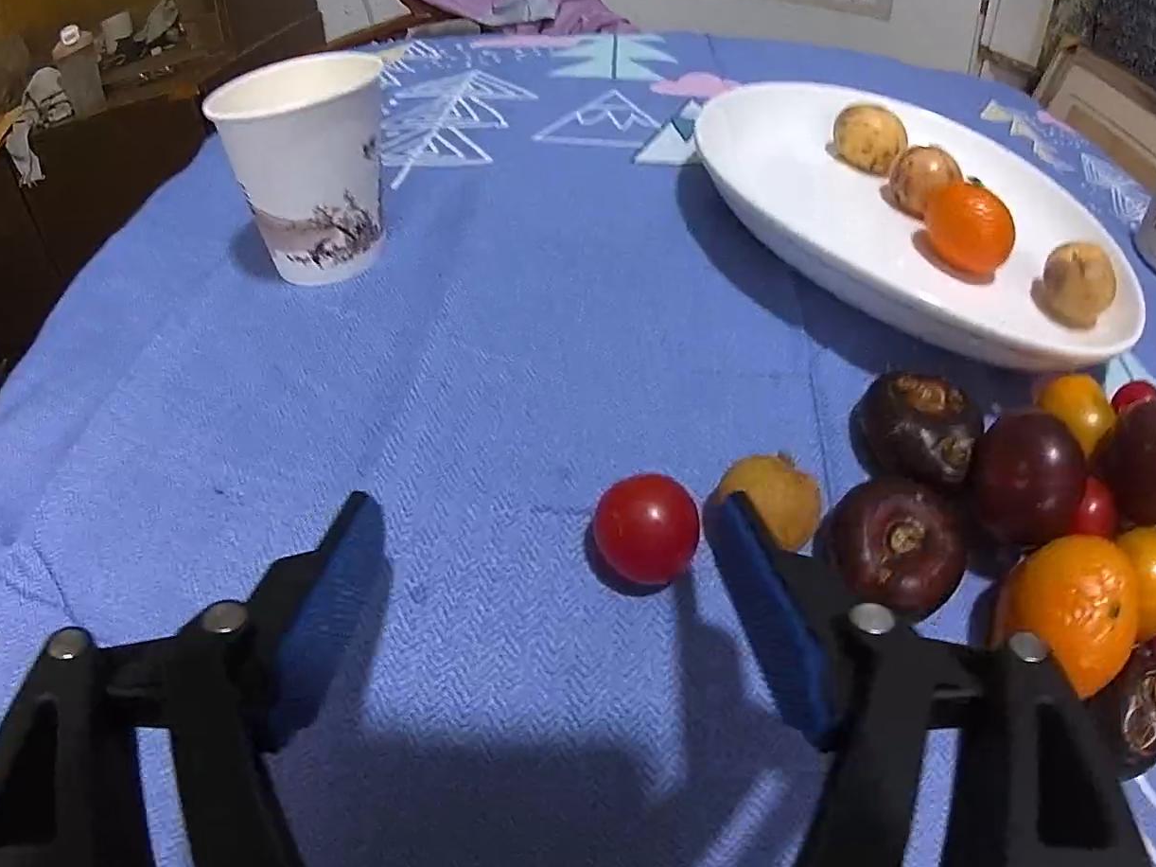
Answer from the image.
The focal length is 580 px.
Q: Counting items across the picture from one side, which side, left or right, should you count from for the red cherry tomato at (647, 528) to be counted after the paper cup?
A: Left.
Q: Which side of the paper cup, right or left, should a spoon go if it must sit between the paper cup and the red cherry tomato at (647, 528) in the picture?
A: Right.
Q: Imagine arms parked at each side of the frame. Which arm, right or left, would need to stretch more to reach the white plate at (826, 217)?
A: Left.
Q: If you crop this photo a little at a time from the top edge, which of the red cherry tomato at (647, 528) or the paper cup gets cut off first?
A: The paper cup.
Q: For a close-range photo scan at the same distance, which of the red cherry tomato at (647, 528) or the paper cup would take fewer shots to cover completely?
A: The red cherry tomato.
